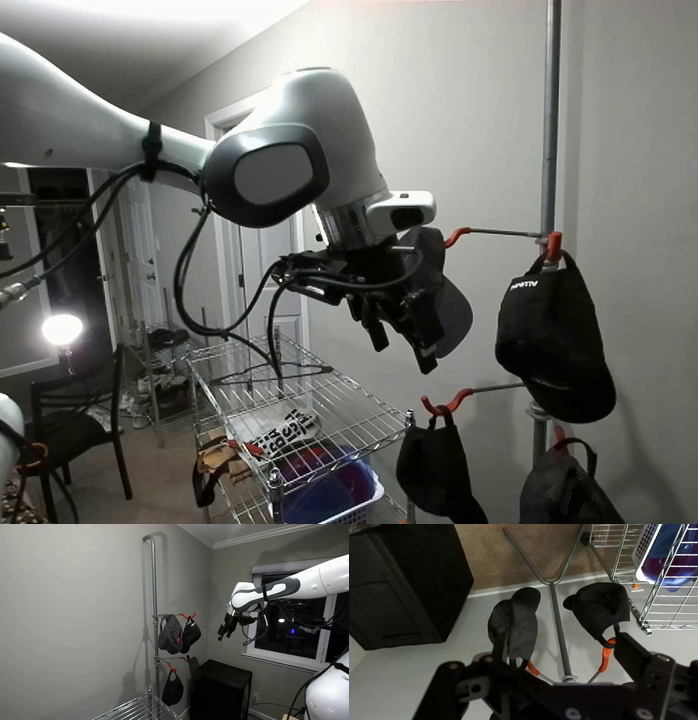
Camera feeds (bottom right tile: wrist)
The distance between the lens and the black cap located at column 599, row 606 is 54.9 cm.
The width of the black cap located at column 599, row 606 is 16.2 cm.
